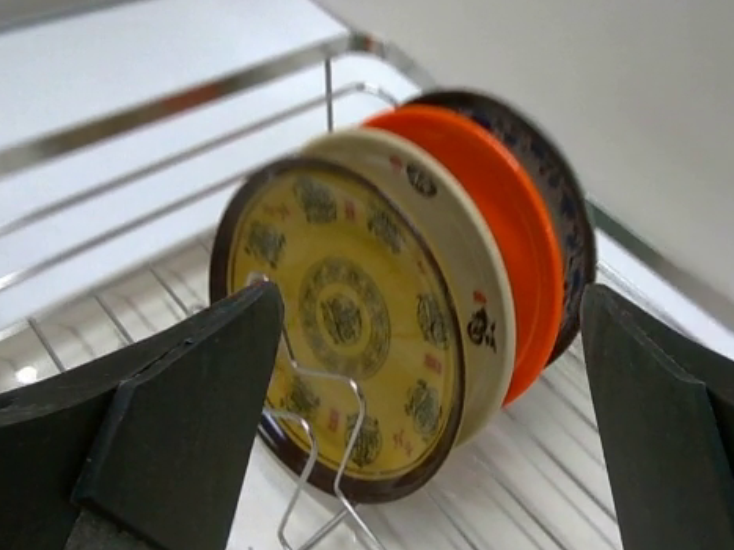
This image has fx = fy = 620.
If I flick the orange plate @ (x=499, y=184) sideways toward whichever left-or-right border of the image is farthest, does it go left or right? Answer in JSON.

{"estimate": "left"}

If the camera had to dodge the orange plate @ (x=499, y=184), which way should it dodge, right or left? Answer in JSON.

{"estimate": "left"}

